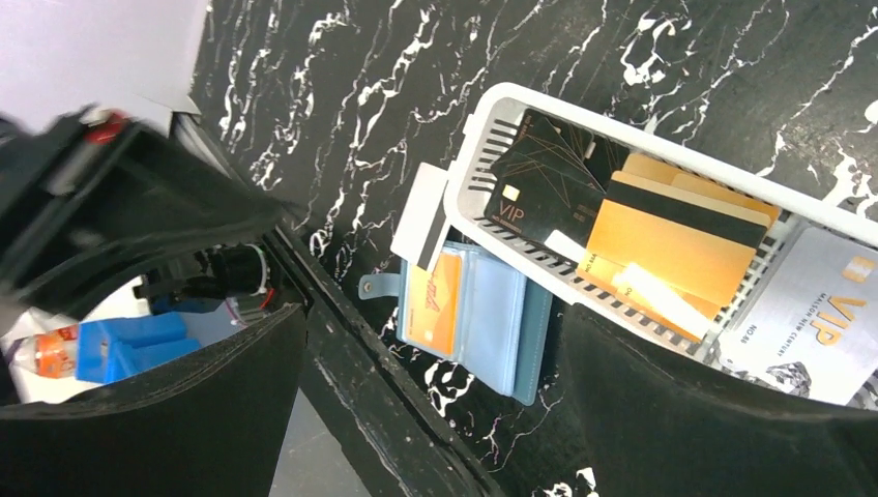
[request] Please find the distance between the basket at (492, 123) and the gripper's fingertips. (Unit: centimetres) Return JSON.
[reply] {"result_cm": 20.6}
